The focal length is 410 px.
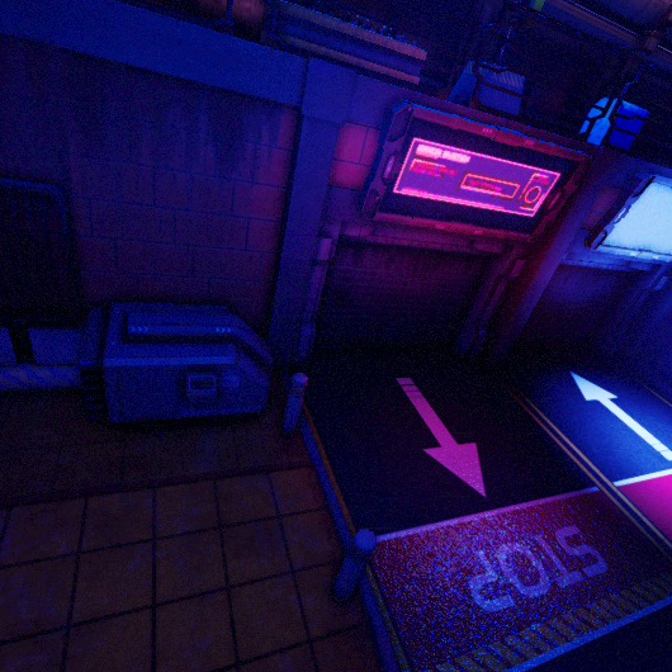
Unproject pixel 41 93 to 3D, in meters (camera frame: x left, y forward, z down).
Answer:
(3.18, 4.62, -2.61)

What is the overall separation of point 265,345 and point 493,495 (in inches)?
170

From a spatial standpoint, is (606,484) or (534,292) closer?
(606,484)

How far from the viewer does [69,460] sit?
5005 mm

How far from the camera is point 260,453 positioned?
574 cm

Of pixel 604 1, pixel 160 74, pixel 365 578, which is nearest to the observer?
pixel 365 578

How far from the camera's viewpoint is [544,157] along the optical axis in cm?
647

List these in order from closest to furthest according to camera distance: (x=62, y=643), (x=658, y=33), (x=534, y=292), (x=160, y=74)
1. (x=62, y=643)
2. (x=160, y=74)
3. (x=534, y=292)
4. (x=658, y=33)

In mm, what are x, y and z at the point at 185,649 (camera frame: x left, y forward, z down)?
(1385, 3638, 2906)

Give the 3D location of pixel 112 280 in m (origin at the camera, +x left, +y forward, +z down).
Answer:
(3.20, 5.95, -0.77)

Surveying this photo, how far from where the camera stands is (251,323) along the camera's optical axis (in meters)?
7.11

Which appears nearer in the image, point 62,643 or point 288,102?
point 62,643

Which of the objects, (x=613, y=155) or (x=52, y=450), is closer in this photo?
(x=52, y=450)

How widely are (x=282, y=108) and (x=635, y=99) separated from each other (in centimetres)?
1526

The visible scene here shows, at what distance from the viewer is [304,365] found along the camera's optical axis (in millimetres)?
8052

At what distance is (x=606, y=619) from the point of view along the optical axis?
16.2 feet

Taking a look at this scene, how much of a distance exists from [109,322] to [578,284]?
1047 centimetres

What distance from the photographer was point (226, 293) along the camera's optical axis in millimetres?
6632

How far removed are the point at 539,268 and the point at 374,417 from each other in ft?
15.0

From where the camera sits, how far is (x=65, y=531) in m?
4.30

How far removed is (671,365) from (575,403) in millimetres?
4066

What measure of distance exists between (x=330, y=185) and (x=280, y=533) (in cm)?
483

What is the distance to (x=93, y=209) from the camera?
5382 mm
